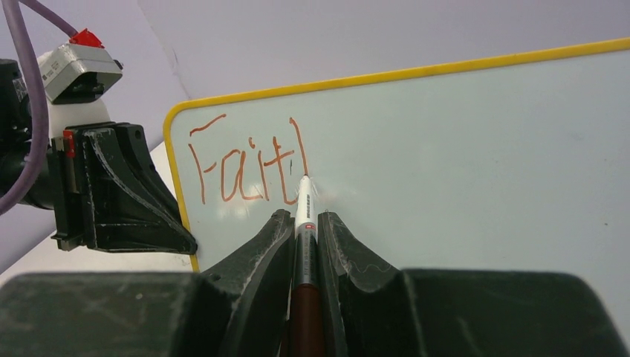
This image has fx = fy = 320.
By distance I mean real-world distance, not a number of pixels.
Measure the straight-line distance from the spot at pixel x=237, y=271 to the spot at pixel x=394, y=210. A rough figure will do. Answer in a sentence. It comes to 16cm.
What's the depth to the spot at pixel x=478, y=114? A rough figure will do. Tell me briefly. Approximately 19cm.
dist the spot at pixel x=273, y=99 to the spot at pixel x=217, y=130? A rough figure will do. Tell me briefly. About 5cm.
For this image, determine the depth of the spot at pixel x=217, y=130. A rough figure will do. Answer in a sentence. The depth is 25cm.
